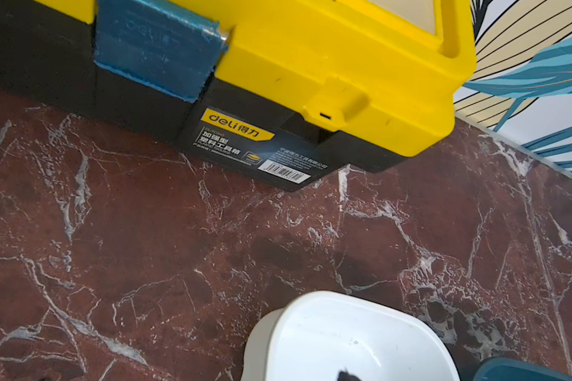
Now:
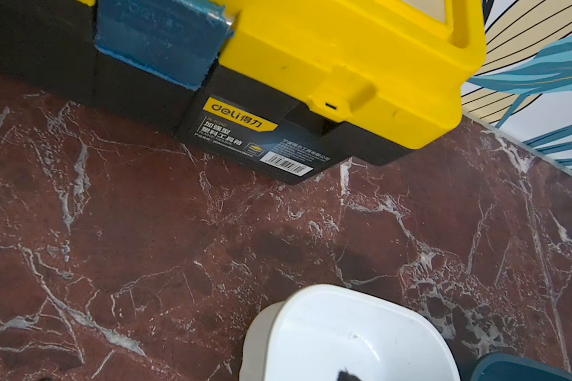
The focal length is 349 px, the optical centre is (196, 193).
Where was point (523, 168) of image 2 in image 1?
[522, 172]
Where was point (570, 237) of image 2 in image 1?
[571, 239]
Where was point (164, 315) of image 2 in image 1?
[165, 324]
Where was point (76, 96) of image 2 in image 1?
[76, 109]
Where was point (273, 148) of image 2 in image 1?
[270, 156]
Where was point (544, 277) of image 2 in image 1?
[545, 280]
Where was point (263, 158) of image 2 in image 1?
[261, 166]
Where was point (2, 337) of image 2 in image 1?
[5, 347]
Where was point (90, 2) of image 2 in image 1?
[89, 20]
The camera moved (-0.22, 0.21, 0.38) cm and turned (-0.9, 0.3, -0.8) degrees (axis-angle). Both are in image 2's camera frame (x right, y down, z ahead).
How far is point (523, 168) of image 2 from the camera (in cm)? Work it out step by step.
Same point in image 1: (522, 172)
Lens distortion: small
Corrected for the turn = (522, 172) rotated by (0.9, -0.3, 0.8) degrees = (519, 171)
Disparity in x = 519 - 523 = -4 px, too small to triangulate
Estimated depth ≈ 47.1 cm
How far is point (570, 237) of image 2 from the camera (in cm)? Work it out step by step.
Same point in image 1: (571, 239)
Lens distortion: small
Corrected for the turn = (571, 239) rotated by (0.9, -0.3, 0.8) degrees = (566, 238)
Disparity in x = 566 - 570 = -4 px, too small to triangulate
Estimated depth ≈ 46.2 cm
